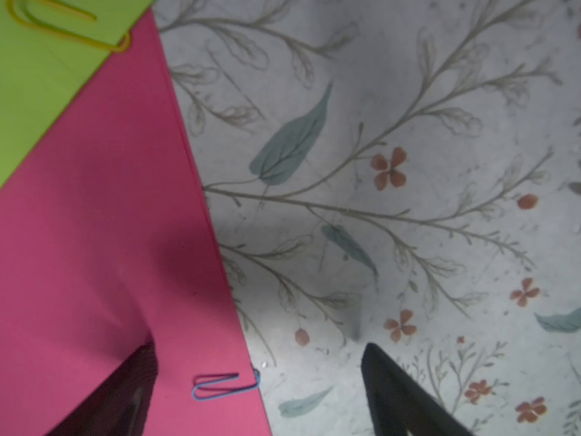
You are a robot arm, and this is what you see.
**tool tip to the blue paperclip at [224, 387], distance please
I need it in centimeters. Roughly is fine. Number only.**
2

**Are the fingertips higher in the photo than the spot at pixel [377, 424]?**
yes

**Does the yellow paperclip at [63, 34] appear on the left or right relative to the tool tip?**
left

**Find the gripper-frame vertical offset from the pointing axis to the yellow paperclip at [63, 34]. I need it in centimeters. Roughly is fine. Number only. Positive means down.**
-10

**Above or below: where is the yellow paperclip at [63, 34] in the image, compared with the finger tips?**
above

